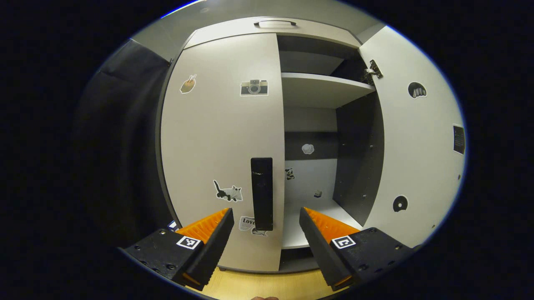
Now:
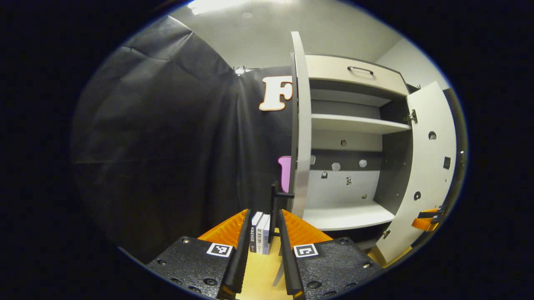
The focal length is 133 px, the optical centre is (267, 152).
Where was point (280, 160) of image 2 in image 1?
hidden
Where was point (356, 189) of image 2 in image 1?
[305, 185]
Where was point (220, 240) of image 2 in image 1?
on the gripper
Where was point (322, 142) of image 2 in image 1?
hidden
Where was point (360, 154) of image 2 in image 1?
[301, 138]
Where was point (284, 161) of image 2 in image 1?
hidden
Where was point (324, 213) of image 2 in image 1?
hidden
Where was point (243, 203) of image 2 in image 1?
hidden
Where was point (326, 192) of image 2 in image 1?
hidden
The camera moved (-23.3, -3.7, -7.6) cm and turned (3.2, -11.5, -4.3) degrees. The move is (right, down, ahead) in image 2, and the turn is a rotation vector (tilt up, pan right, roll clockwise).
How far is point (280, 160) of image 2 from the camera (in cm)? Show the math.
In image 1: hidden, so can't triangulate
Depth ≈ 71.0 cm
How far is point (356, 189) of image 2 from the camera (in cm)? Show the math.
In image 1: (305, 185)
Lens distortion: too large to triangulate
Depth ≈ 58.2 cm
